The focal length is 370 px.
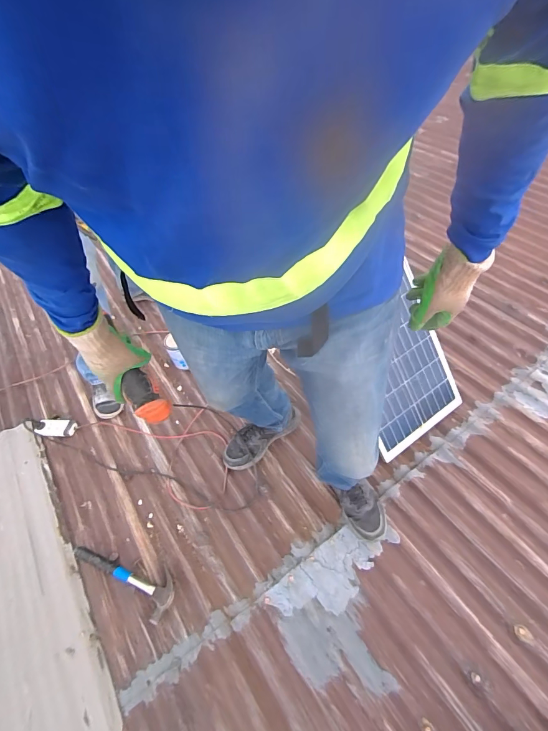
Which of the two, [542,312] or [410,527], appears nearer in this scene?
[410,527]

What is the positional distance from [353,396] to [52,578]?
1.11m

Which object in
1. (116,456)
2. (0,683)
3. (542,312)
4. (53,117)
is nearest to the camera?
(53,117)

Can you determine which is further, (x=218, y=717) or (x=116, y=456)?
(x=116, y=456)

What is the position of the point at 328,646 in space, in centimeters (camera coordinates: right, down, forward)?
(13.5, 69.5, 90.6)

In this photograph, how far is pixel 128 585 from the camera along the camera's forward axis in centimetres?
104.8

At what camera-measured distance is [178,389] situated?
1513 mm

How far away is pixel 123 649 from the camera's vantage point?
3.166 feet

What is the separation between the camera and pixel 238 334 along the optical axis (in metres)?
0.53

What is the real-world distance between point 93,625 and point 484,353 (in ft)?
5.19

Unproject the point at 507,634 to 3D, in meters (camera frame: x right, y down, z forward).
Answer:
(0.562, 0.647, 0.880)

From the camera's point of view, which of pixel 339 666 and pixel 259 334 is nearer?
pixel 259 334

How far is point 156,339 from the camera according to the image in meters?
1.73

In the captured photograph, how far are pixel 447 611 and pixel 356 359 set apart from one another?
82.3cm

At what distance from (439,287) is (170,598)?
103.4cm

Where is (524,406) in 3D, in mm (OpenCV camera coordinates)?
(862, 142, 1259)

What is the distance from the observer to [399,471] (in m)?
1.17

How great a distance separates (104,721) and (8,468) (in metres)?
0.87

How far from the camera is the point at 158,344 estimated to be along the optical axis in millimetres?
1733

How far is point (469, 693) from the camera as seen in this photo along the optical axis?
83.4 cm

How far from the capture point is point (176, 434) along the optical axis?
1.36 meters

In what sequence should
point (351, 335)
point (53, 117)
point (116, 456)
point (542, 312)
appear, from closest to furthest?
point (53, 117)
point (351, 335)
point (116, 456)
point (542, 312)

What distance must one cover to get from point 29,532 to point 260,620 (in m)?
0.80
